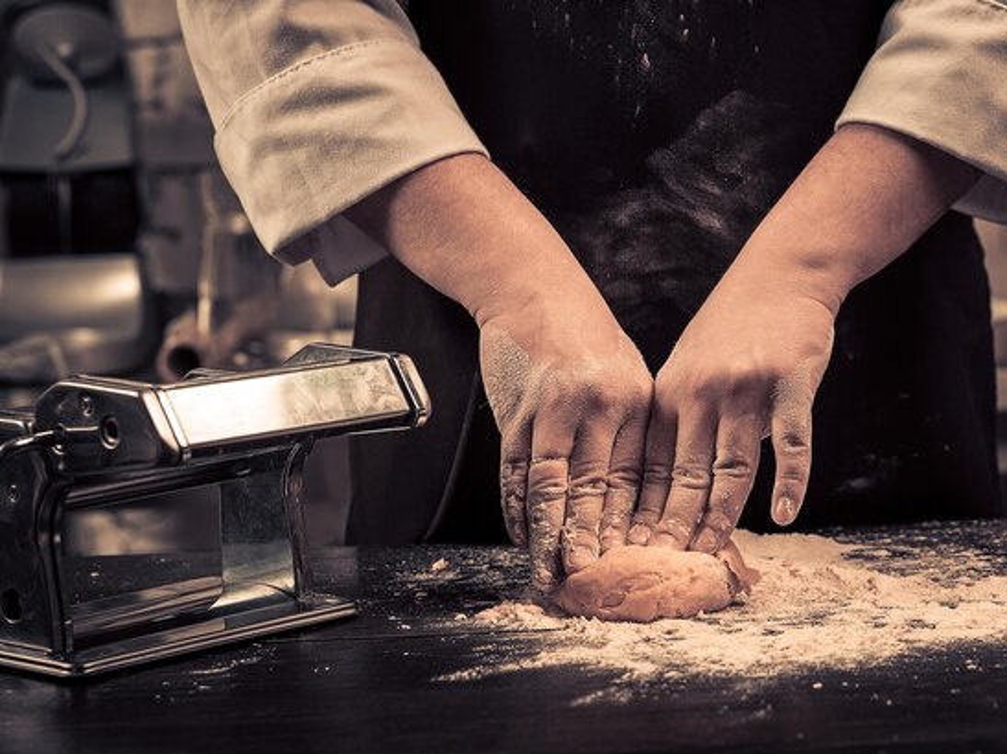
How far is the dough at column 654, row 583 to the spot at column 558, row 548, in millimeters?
70 millimeters
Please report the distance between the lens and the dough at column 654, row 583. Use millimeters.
1489 millimeters
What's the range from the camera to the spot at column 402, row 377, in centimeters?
149.5 centimeters
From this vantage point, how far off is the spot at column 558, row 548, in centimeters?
153.2 centimeters
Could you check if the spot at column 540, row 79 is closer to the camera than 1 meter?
No
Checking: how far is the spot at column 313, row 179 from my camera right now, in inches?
66.8 inches
